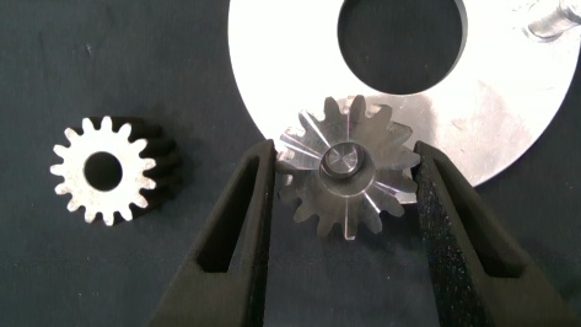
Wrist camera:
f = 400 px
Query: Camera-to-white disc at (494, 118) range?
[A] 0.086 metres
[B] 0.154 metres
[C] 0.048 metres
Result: B
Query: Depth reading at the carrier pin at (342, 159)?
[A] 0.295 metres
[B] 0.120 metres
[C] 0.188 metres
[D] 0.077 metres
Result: B
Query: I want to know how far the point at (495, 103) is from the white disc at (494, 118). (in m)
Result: 0.006 metres
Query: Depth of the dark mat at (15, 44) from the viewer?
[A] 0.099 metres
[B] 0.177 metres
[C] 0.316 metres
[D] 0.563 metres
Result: B
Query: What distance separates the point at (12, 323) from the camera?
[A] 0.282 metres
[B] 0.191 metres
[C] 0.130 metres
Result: B
